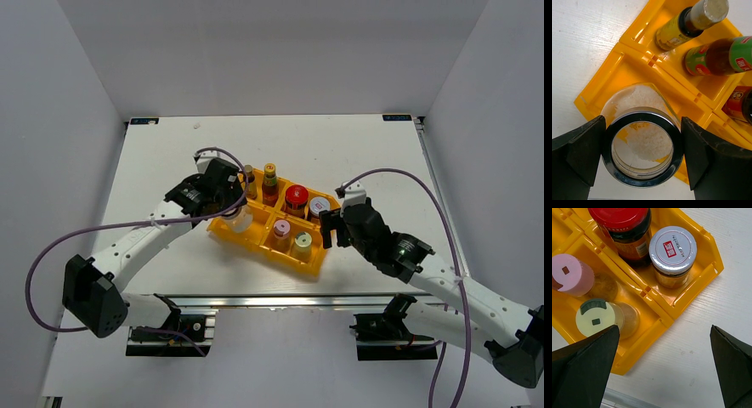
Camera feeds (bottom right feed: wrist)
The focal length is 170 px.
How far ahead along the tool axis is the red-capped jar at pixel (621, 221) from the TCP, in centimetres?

About 10.1 centimetres

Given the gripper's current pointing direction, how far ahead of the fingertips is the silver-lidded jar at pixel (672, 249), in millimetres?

About 114 millimetres

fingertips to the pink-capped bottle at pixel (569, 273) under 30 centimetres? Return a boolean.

True

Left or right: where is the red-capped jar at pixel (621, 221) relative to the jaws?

Left

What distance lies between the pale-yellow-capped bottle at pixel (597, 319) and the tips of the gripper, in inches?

About 3.6 inches

